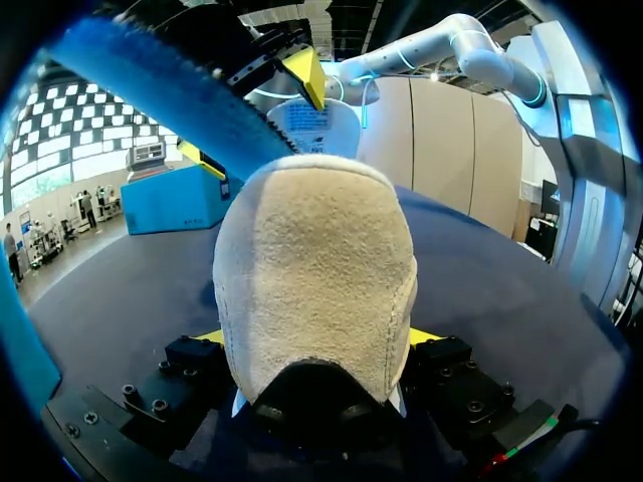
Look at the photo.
<question>Quick one: depth of the point at <433, 114> in m? Leave out the unit.</question>
<answer>1.72</answer>
<question>Tell me the distance from the camera to the point at <474, 125>. (Unit: m) Leave out the unit.</question>
<answer>1.66</answer>
<question>Estimate the distance that separates the point at <433, 114> and the point at <407, 79>. (Unit: m) Leave out the unit.</question>
<answer>0.48</answer>
<question>What's the straight distance from the point at <474, 125> over to the point at <481, 205> in m? Leave out the unit.</question>
<answer>0.99</answer>
<question>farther from camera: the point at <148, 268> or the point at <407, 79>?</question>
<answer>point at <407, 79></answer>
<question>Depth reading at the point at <436, 164> in m? Leave out the unit.</question>
<answer>1.94</answer>
<question>Camera distance of the point at <481, 205> in m? Leave out the unit.</question>
<answer>2.02</answer>
